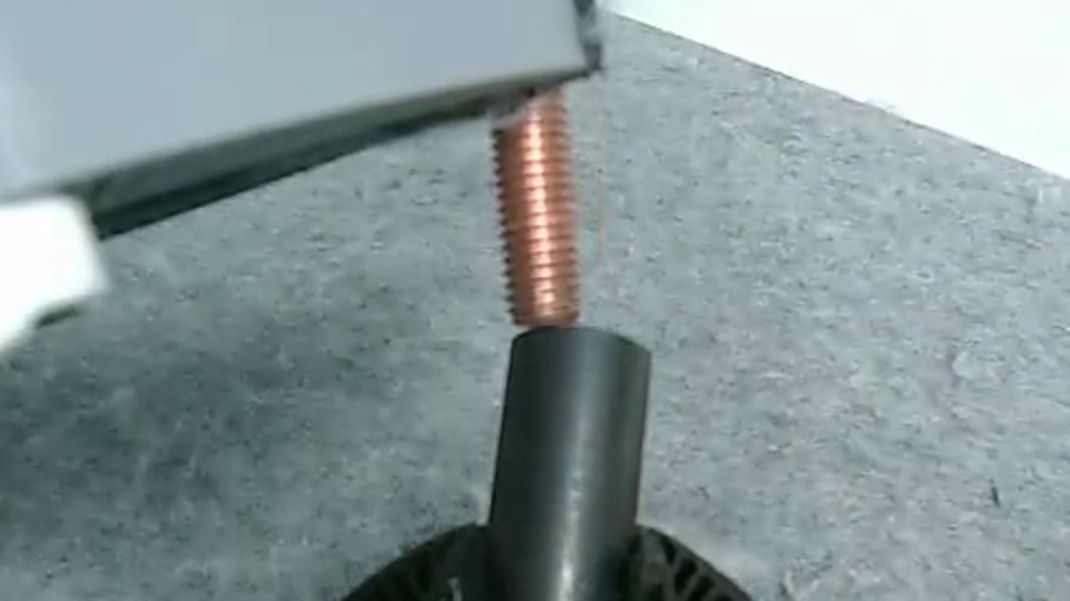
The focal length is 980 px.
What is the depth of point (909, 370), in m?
0.313
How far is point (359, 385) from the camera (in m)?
0.284
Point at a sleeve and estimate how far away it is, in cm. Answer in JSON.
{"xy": [566, 464], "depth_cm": 12.3}
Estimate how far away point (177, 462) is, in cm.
25.6
